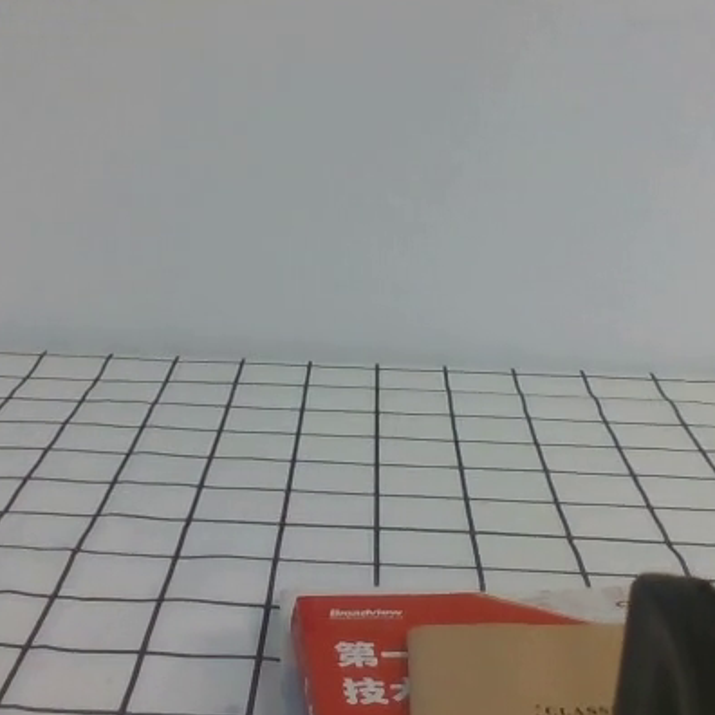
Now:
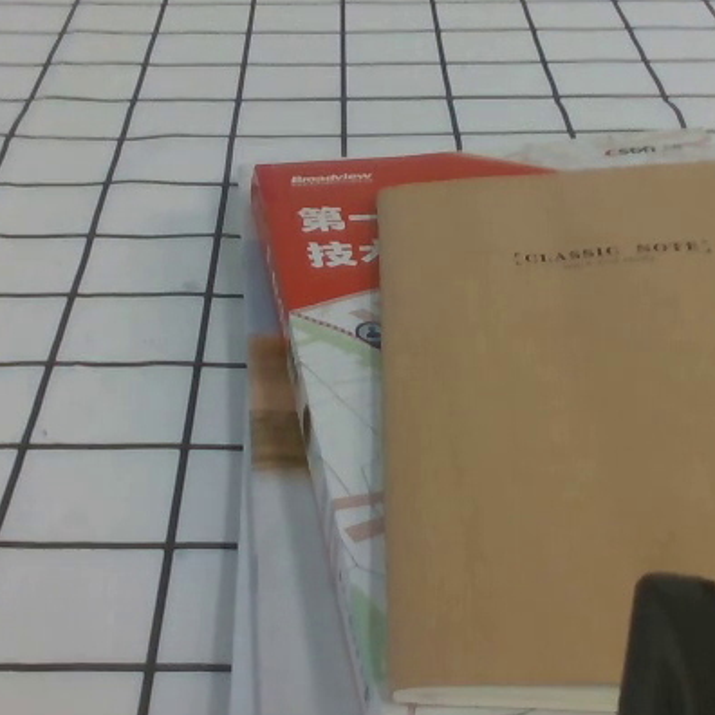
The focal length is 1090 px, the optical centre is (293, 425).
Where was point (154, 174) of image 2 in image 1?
[203, 593]
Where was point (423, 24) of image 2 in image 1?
[448, 460]
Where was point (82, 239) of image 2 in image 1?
[133, 655]
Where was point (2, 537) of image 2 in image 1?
out of view
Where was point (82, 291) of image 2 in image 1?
[130, 710]
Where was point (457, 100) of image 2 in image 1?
[479, 535]
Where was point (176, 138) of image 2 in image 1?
[224, 558]
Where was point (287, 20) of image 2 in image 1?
[328, 450]
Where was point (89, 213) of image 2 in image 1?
[142, 630]
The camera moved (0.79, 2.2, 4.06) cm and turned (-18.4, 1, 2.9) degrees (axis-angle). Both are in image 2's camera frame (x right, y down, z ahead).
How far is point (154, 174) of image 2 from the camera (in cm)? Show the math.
Same point in image 1: (203, 593)
Lens distortion: small
Without the rotation = (203, 593) rotated by (18.4, -1, -2.9) degrees = (183, 245)
Parallax in y = 245 − 174 = 71 px
Pixels from centre = 245 − 425 = -180 px
Depth = (focal length × move down − pixels from centre × move ahead) ÷ parallax = (1090 × 2.2 − (-180) × 4.06) ÷ 71 = (2398 − (-730.8)) ÷ 71 = 3128.8 ÷ 71 = 44.1 cm
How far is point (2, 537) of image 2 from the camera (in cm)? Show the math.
Same point in image 1: out of view, so can't triangulate
Estimated depth ≈ 30.0 cm
